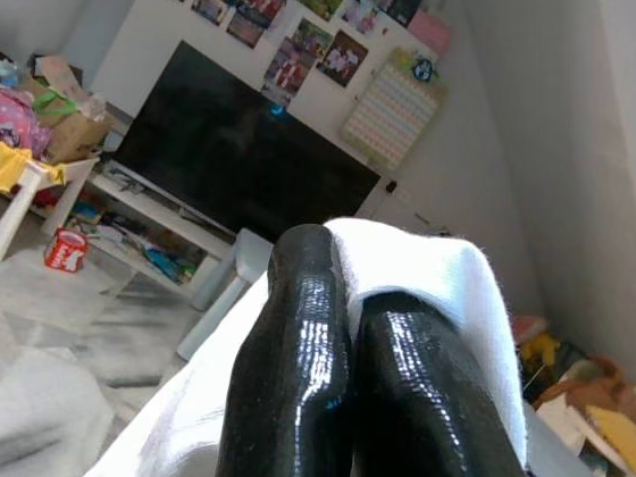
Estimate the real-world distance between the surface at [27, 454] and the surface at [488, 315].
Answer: Straight line: 1301 mm.
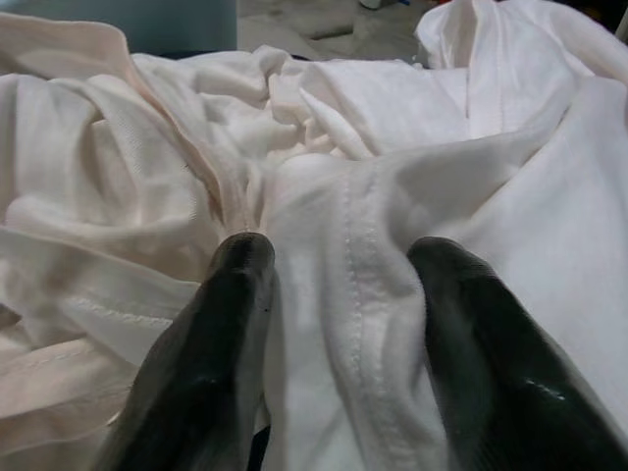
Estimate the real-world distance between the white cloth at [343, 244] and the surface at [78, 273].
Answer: Straight line: 65 mm.
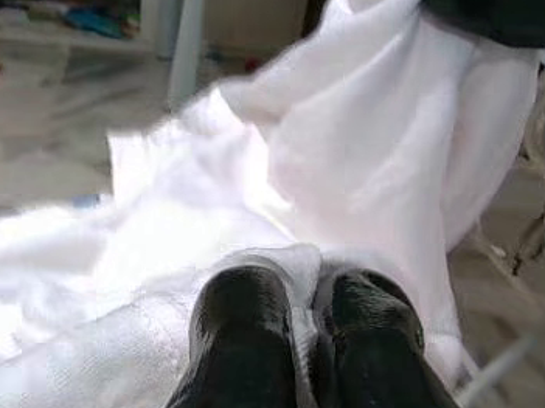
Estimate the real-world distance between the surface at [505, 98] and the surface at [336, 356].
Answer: Straight line: 173 mm.
